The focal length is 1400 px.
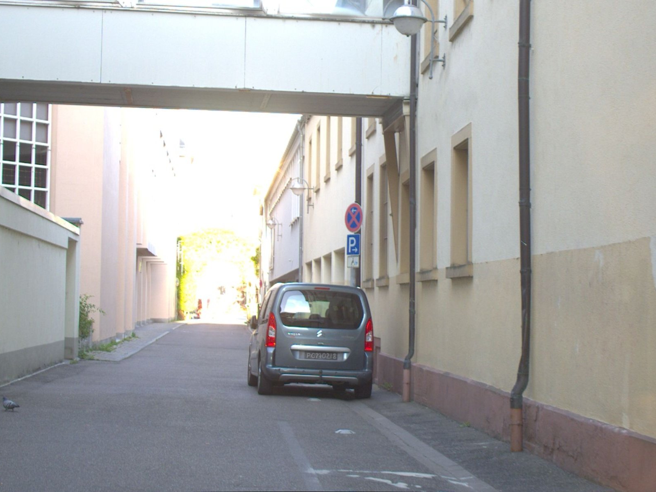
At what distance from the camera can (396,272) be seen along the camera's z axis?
25.5 m

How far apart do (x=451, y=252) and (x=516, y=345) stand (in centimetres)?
463

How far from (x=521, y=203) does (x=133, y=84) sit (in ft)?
26.9

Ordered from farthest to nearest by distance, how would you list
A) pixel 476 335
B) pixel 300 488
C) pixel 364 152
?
pixel 364 152, pixel 476 335, pixel 300 488

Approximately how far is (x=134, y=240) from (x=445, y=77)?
29471mm

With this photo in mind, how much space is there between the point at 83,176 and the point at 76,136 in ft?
3.58

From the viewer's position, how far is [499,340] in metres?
14.9

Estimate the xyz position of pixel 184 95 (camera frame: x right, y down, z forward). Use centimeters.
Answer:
(-213, -222, 2083)

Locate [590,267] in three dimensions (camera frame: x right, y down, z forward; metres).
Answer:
(2.06, 0.17, 11.06)

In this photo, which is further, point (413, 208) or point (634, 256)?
point (413, 208)

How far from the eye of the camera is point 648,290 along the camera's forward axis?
9.50m

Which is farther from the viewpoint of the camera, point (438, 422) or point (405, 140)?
point (405, 140)

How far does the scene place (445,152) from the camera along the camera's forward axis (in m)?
19.0

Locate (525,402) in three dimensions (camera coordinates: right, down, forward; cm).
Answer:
(189, 149, 1351)

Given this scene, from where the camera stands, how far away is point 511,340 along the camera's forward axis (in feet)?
47.1

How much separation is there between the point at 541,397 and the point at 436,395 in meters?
6.68

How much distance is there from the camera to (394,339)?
2492 centimetres

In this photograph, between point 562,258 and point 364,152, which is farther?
point 364,152

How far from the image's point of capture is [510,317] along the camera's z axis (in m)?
14.4

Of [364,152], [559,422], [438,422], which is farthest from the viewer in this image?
[364,152]

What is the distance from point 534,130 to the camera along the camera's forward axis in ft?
41.8

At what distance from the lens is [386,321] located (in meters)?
26.0

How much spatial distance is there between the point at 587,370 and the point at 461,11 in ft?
25.8
